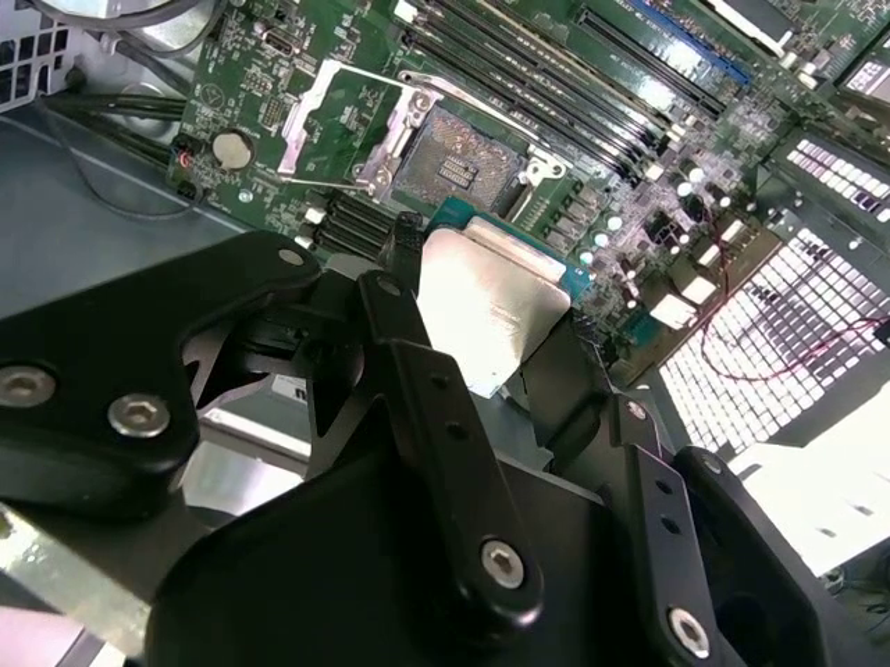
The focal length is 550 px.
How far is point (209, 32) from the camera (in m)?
0.267
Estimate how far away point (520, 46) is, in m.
0.267
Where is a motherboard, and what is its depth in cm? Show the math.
Position in the image: (613, 131)
Edge pixels: (178, 190), (757, 190)
Span in the image = 757 - 178 = 579 px
True span ≈ 32.6 cm
Depth = focal length * true span / span in the image = 550 * 32.6 / 579 = 31.0 cm
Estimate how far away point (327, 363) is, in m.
0.107
